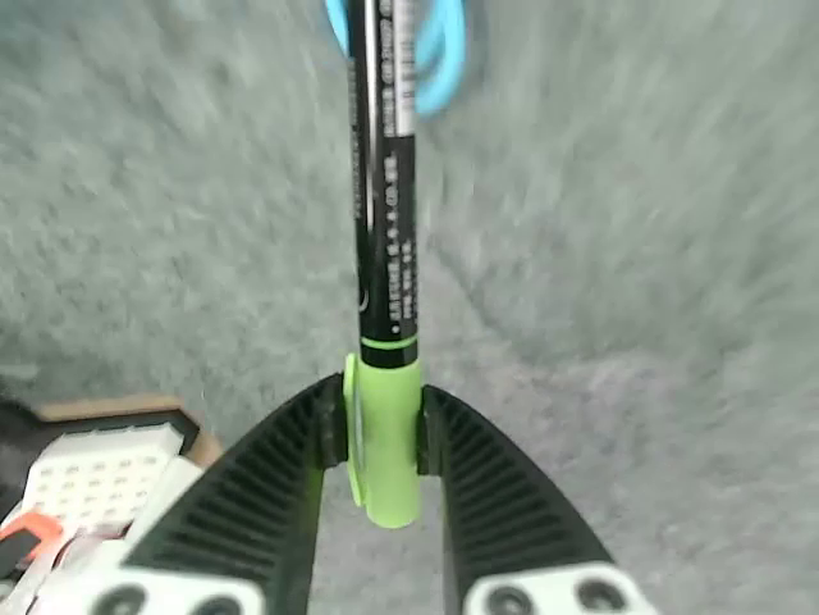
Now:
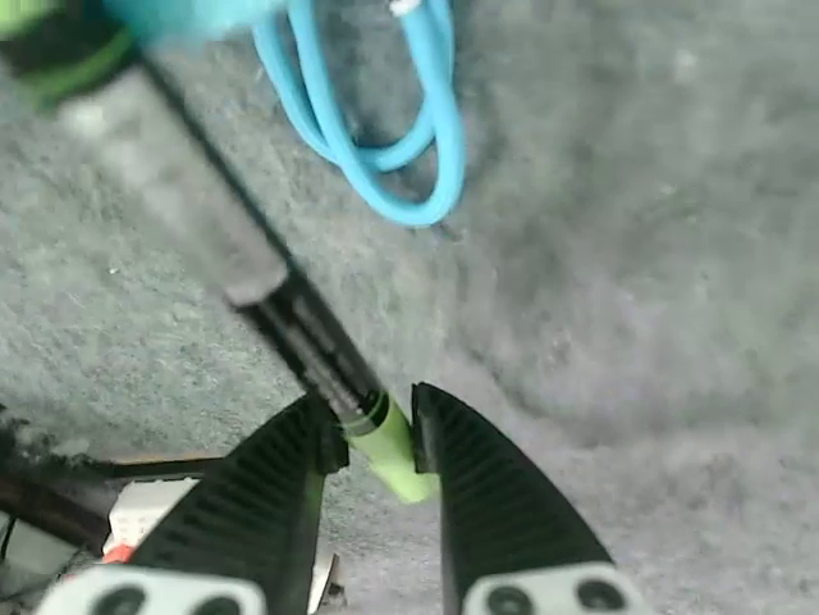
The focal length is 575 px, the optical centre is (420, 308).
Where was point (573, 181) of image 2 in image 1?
[537, 104]
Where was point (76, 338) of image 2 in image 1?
[62, 243]
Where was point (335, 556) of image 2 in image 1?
hidden
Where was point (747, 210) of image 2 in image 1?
[655, 139]
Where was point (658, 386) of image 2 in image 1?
[591, 301]
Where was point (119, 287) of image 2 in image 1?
[128, 184]
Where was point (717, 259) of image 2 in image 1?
[635, 179]
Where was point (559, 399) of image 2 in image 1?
[513, 315]
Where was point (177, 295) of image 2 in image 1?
[184, 194]
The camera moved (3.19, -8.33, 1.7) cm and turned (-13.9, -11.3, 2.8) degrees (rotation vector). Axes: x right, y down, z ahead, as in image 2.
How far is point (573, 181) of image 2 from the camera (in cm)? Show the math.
In image 1: (537, 104)
Lens distortion: small
With the camera's turn undone = (537, 104) rotated by (13.9, 11.3, -2.8) degrees = (671, -103)
Disparity in y = -103 - 181 = -284 px
Pixels from centre = -103 - 308 = -411 px
Depth = (focal length * move down - pixels from centre * move ahead) / disparity = (575 * (-8.33) - (-411) * 1.7) / (-284) = (-4789.75 - (-698.7)) / (-284) = -4091.05 / (-284) = 14.4 cm
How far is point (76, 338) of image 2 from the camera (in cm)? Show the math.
In image 1: (62, 243)
Lens distortion: small
With the camera's turn undone = (62, 243) rotated by (13.9, 11.3, -2.8) degrees = (184, 123)
Disparity in y = 123 - 338 = -215 px
Pixels from centre = 123 - 308 = -185 px
Depth = (focal length * move down - pixels from centre * move ahead) / disparity = (575 * (-8.33) - (-185) * 1.7) / (-215) = (-4789.75 - (-314.5)) / (-215) = -4475.25 / (-215) = 20.8 cm
